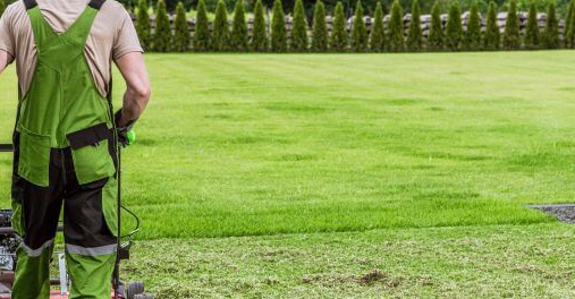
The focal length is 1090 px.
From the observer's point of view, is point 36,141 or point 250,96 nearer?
point 36,141

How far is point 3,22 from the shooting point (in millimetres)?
3946

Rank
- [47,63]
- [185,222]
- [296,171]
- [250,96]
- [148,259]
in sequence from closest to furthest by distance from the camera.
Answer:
[47,63] < [148,259] < [185,222] < [296,171] < [250,96]

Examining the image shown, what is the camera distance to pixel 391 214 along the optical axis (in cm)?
818

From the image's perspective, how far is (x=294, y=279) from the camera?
6.20 meters

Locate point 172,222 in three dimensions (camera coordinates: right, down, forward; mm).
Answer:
(-829, 530, 7856)

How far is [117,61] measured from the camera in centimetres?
408

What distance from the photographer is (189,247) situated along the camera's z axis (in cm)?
704

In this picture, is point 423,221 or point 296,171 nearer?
point 423,221

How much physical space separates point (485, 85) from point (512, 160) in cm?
799

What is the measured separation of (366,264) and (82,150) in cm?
297

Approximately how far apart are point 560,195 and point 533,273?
2.93 metres

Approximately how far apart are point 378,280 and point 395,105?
968 cm

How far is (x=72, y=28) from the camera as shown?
3.94 m

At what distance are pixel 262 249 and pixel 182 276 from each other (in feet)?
2.89

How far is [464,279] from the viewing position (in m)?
6.17

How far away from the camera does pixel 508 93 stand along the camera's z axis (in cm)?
1739

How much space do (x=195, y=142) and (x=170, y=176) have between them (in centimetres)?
225

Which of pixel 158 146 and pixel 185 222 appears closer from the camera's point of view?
pixel 185 222

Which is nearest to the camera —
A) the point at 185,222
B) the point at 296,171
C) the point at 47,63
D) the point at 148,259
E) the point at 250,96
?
the point at 47,63

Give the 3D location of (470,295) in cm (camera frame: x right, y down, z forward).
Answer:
(97, 78, 581)

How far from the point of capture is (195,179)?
32.3 ft

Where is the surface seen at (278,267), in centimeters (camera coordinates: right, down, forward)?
(-5, 71, 650)
